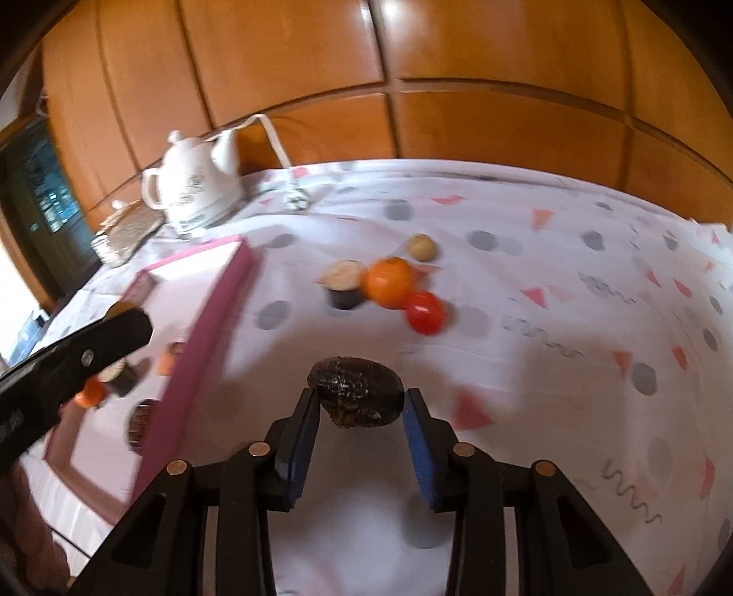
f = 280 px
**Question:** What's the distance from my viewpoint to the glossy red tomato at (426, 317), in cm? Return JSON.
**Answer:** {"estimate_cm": 18.0}

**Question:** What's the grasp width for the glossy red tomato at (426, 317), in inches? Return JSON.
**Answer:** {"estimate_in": 1.2}

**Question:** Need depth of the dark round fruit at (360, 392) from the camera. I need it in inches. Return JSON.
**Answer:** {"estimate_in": 4.5}

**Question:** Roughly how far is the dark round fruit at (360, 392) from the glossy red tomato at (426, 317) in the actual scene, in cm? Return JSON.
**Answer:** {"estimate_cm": 8.5}

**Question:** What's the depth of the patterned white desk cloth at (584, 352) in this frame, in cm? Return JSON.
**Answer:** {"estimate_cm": 15.4}

